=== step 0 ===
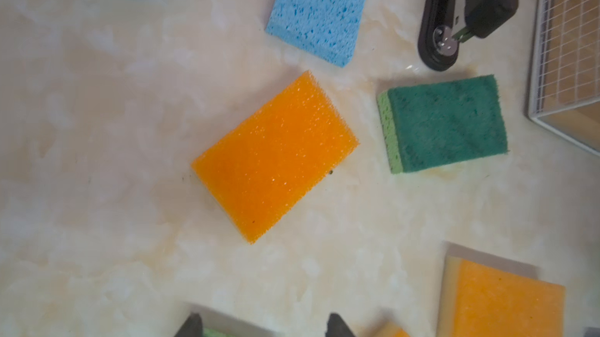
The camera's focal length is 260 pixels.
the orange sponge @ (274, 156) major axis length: 113 millimeters
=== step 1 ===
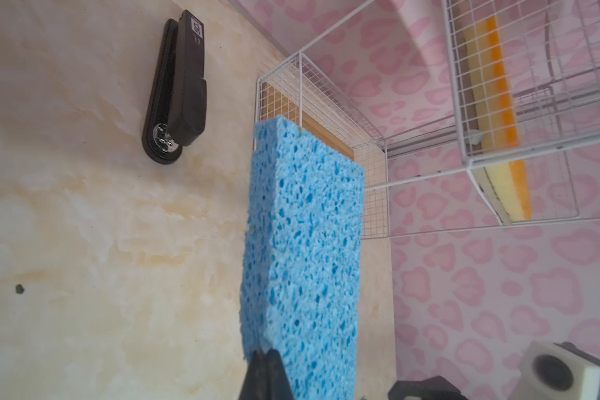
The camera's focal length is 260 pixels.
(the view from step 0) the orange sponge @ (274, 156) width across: 67 millimeters
